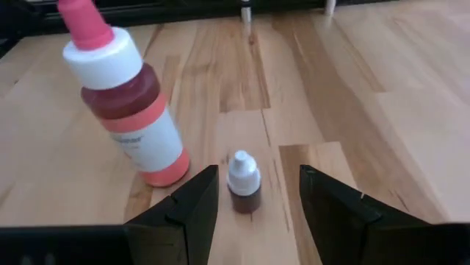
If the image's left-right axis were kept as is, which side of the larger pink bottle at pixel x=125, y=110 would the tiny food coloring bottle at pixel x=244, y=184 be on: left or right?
right

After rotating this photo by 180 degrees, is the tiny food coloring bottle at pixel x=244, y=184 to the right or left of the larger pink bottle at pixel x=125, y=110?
left

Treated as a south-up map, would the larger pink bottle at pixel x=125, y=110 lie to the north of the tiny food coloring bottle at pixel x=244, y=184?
no

